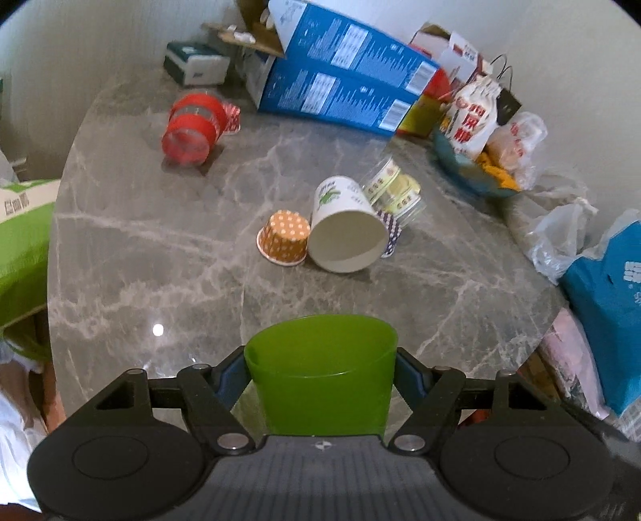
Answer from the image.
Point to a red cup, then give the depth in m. 192,128, 0.25 m
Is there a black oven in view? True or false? false
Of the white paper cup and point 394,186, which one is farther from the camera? point 394,186
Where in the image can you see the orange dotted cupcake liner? 285,237
